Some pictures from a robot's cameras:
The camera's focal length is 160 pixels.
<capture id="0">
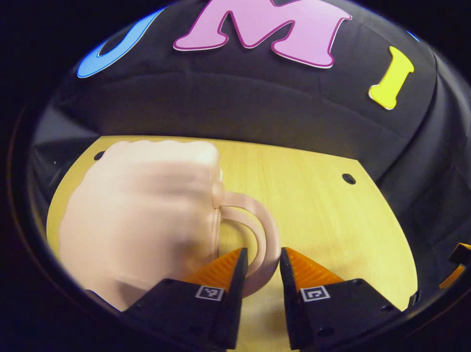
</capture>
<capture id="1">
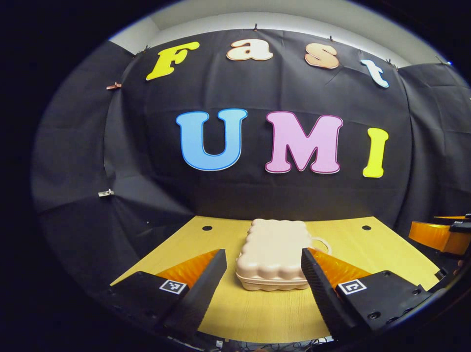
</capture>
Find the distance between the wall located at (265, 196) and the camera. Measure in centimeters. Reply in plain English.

Looks like 72 centimetres.

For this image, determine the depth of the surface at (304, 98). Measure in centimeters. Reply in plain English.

The depth is 52 centimetres.

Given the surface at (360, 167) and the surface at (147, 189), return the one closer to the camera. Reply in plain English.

The surface at (360, 167) sits closer.

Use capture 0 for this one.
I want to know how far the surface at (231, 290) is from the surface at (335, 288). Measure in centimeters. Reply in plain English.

About 5 centimetres apart.

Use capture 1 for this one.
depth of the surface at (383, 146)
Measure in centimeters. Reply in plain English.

49 centimetres, roughly.

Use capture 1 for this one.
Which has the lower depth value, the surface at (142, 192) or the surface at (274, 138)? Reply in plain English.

The surface at (274, 138) is the nearer one.

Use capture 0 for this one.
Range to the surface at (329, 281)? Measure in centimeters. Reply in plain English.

The camera is 6 centimetres from the surface at (329, 281).

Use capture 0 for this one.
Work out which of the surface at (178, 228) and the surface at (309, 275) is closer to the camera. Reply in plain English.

That would be the surface at (309, 275).

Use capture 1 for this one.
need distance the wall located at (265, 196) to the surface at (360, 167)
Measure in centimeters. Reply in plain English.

Roughly 49 centimetres in a straight line.

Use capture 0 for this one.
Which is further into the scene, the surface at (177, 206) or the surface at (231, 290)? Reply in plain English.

The farther one is the surface at (177, 206).

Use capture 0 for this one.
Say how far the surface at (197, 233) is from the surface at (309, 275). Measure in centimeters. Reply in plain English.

Straight line: 11 centimetres.

